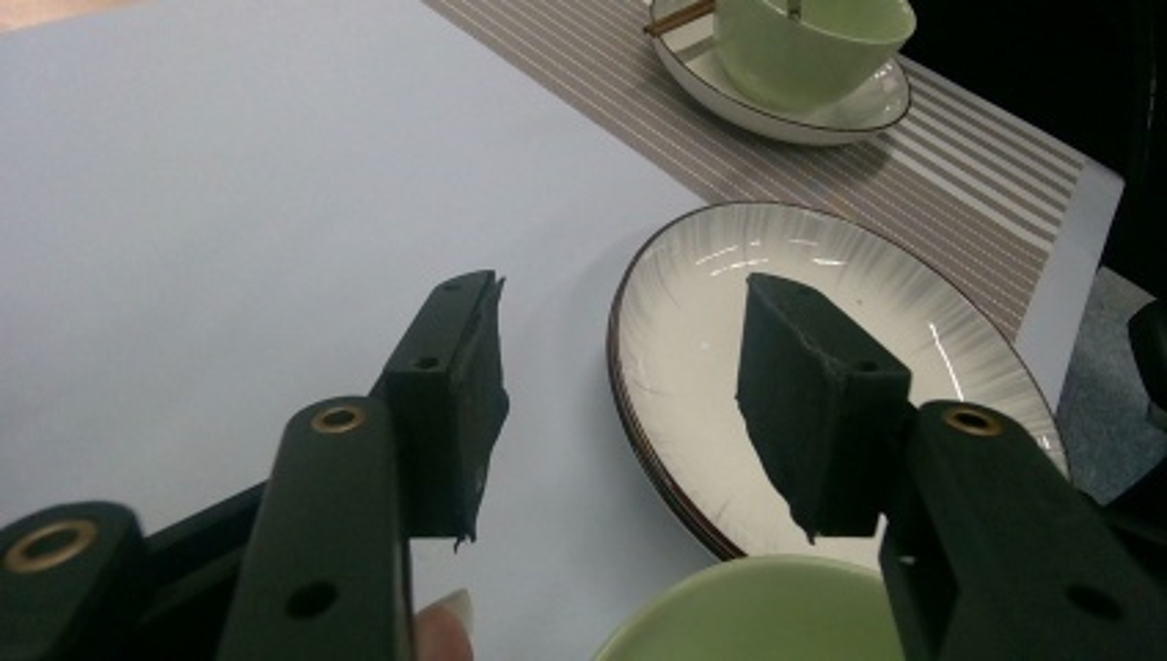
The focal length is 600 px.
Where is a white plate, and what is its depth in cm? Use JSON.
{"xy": [865, 114], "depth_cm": 38.6}
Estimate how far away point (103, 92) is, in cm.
28.1
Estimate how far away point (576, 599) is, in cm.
19.4
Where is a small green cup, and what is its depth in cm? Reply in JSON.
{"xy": [796, 61], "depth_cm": 33.8}
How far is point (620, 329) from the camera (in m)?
0.217
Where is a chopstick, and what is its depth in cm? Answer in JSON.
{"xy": [659, 28], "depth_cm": 36.8}
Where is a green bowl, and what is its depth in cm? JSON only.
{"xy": [772, 607], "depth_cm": 13.2}
